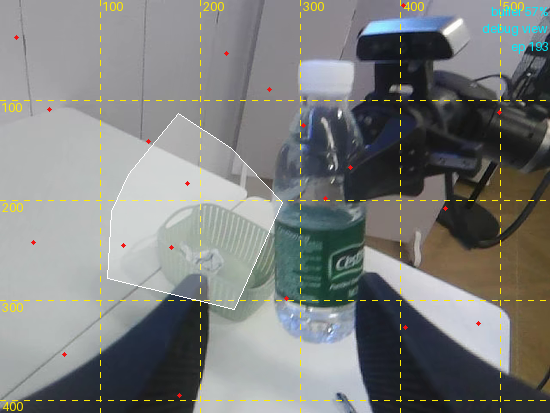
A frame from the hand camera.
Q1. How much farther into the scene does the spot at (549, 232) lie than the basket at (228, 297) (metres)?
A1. 2.466 meters.

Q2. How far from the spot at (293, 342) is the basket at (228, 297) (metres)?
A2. 0.133 meters

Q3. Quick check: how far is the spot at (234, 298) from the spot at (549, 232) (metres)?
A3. Estimated: 3.228 meters.

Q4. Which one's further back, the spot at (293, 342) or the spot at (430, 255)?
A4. It's the spot at (430, 255).

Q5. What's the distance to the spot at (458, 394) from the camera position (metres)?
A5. Somewhere near 0.065 meters.

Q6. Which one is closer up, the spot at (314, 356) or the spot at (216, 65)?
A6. The spot at (314, 356), it seems.

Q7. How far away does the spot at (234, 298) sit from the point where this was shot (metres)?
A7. Its depth is about 0.660 meters.

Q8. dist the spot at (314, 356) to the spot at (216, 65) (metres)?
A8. Straight line: 1.544 meters.

